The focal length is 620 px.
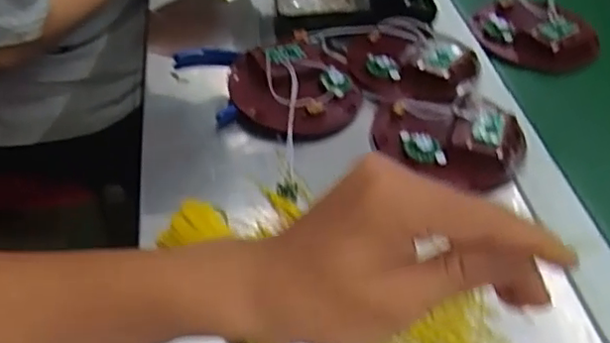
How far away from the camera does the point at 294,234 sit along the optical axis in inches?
11.24

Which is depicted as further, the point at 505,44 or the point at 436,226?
the point at 505,44

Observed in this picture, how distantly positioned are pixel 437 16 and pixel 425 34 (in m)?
0.06

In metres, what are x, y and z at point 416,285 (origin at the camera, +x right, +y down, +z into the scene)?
(0.046, 0.048, 0.277)

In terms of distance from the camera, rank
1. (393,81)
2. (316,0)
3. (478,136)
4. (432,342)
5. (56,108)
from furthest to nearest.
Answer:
(56,108), (316,0), (393,81), (478,136), (432,342)

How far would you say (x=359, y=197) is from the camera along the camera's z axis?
27.8 centimetres

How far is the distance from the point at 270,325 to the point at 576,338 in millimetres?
235

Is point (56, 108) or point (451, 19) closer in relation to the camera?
point (451, 19)

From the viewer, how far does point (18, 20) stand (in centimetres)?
54.3

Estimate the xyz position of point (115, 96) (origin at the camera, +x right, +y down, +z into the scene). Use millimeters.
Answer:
(-241, -95, 758)

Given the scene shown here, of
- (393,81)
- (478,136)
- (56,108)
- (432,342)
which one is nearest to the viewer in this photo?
(432,342)

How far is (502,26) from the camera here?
652mm

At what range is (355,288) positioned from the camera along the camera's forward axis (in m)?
0.27

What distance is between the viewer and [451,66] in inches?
22.64

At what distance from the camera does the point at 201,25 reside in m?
0.76

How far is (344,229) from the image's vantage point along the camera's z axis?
10.74 inches

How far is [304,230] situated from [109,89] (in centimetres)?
54.1

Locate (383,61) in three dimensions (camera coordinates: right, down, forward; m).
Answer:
(0.070, -0.101, 0.578)

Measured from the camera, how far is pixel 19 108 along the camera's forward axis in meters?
0.74

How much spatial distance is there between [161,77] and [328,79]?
300 mm

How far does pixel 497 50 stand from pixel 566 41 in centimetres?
6.2

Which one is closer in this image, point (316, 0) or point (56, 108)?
point (316, 0)
